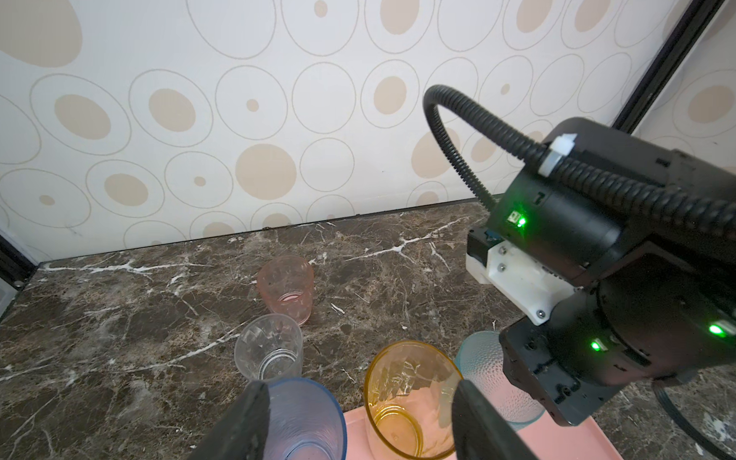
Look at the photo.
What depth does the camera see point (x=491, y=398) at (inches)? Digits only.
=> 9.8
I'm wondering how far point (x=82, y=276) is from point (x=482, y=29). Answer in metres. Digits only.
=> 0.742
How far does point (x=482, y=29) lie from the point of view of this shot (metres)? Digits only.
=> 0.461
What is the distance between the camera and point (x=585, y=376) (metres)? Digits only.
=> 0.190
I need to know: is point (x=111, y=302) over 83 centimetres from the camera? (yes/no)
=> No.
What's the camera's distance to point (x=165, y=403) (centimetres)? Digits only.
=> 32.8
